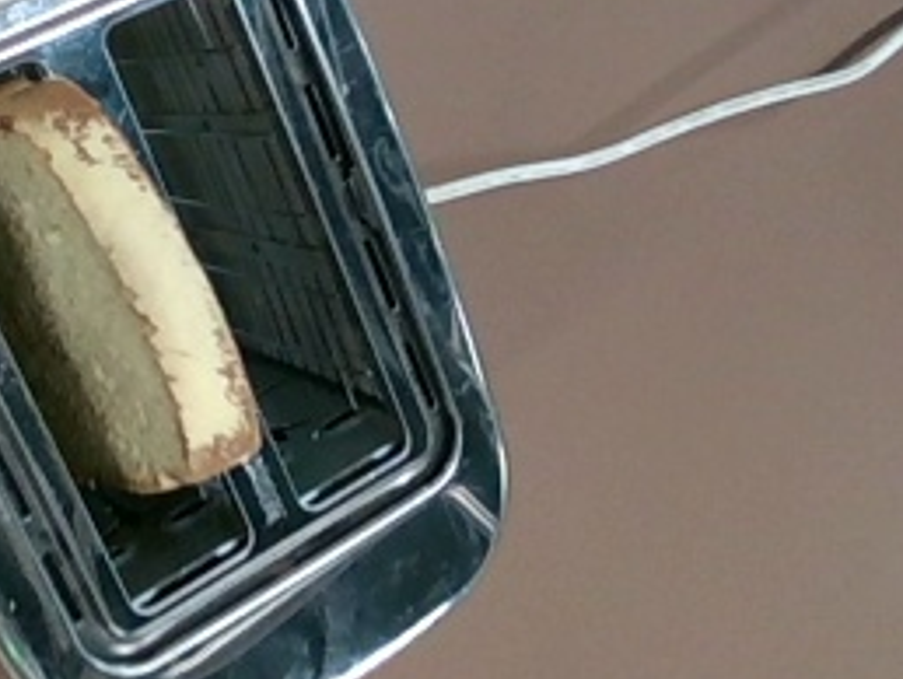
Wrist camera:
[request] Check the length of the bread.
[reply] approximately 10.2cm
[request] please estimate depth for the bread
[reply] approximately 30.7cm
